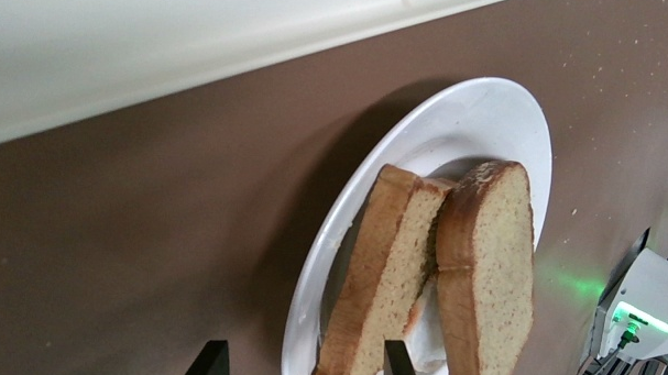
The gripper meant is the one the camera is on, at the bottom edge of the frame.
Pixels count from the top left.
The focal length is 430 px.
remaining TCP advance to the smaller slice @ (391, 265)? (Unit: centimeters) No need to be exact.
About 2 cm.
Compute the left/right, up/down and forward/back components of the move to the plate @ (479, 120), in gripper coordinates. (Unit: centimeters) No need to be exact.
Right by 9 cm, up by 10 cm and forward by 7 cm.
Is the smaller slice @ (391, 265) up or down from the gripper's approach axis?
Up.
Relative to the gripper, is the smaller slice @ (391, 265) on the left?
Nope.
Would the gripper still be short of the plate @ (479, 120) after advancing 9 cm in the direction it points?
Nope.
